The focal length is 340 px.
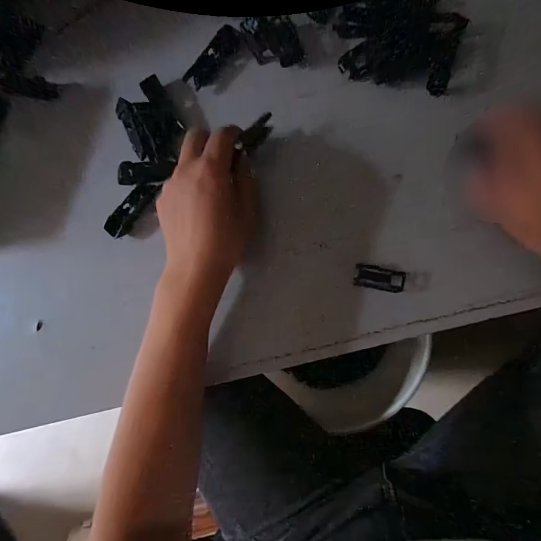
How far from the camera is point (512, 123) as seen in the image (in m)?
0.26

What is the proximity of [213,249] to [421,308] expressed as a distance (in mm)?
178

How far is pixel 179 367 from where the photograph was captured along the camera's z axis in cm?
25.9

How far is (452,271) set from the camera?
28.1 centimetres

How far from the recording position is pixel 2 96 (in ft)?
1.12

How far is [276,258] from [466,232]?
6.24 inches

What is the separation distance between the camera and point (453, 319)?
0.28 metres

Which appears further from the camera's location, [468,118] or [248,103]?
[248,103]

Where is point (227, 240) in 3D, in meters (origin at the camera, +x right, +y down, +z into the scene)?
(-0.033, -0.023, 0.263)

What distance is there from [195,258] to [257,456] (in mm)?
290

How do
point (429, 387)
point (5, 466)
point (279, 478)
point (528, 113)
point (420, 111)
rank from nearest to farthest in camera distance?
point (528, 113) < point (420, 111) < point (279, 478) < point (429, 387) < point (5, 466)

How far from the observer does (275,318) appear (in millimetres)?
308

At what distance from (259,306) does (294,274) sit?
4.2cm

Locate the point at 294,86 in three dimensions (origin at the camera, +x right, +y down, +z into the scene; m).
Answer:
(0.022, -0.169, 0.315)

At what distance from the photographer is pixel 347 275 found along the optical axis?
300 mm

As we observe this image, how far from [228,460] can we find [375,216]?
0.33 meters

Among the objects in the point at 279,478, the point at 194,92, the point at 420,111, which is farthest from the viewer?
the point at 279,478

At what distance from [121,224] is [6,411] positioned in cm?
21.9

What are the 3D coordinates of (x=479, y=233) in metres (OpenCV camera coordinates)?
(0.169, -0.030, 0.276)

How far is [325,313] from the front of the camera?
0.997 feet

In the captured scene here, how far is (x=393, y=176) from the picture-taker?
0.994 feet

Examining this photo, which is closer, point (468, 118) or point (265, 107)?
point (468, 118)

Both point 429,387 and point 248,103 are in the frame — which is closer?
point 248,103
